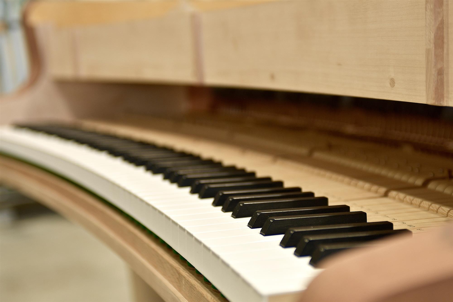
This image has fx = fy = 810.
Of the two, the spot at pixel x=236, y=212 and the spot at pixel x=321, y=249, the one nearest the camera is the spot at pixel x=321, y=249.
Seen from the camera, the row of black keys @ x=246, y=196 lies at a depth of 898 mm.
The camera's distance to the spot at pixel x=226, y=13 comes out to 1207 mm.
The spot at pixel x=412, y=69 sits 817 mm from the camera.
